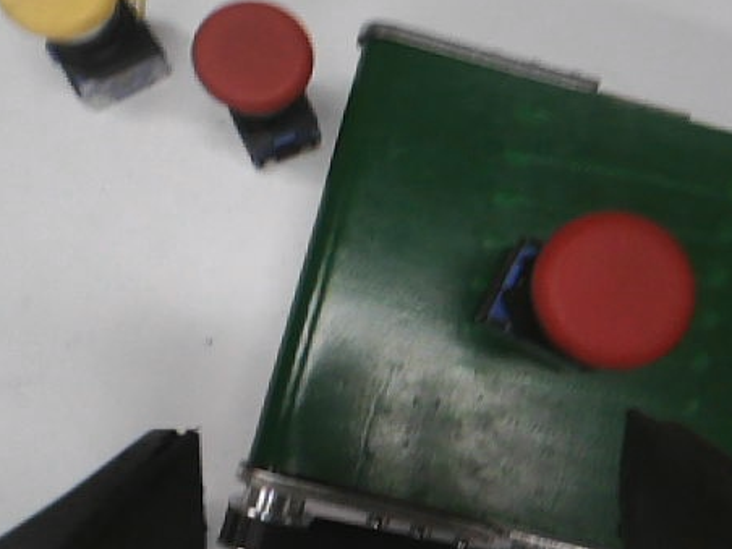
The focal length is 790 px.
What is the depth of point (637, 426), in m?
0.119
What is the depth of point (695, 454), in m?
0.102
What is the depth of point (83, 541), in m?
0.081
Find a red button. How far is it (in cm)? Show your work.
Position in the image: (612, 277)
Endpoints: (531, 289), (695, 289)
Size in pixels = 695 - 531 = 164 px
Actual size ~ 4.1 cm
Depth = focal length * actual size / size in pixels = 790 * 4.1 / 164 = 19.7 cm
